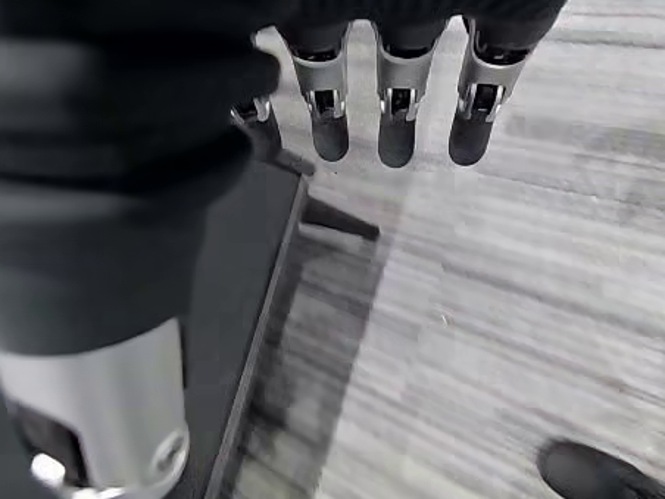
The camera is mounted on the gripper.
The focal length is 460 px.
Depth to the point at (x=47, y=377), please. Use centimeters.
Approx. 7 cm
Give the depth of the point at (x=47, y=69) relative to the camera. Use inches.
Approx. 2 in
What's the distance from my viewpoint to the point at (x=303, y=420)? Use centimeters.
Approx. 72 cm
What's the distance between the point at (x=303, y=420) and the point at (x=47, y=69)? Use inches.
Approx. 29 in
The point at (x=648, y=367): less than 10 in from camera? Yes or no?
No
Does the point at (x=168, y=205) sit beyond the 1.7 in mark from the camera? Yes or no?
Yes
